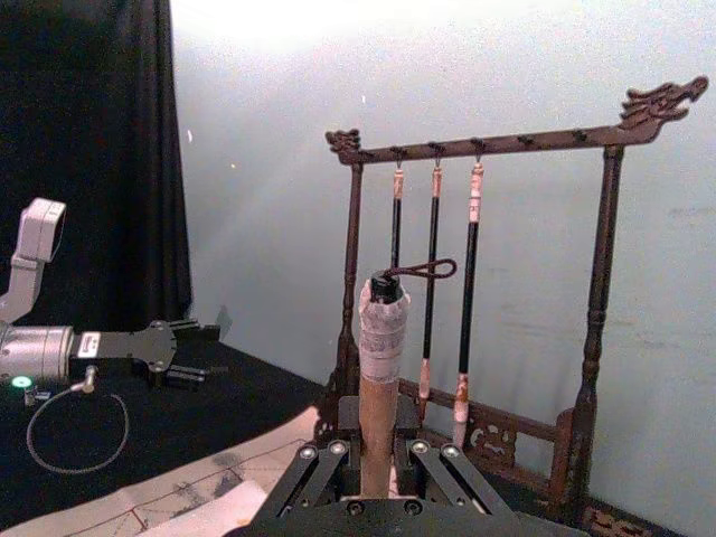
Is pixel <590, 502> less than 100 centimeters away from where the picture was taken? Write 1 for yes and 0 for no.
1
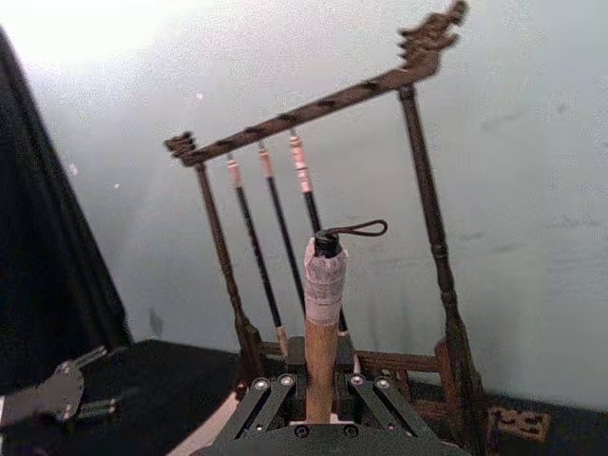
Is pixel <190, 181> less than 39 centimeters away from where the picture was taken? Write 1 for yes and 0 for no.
0
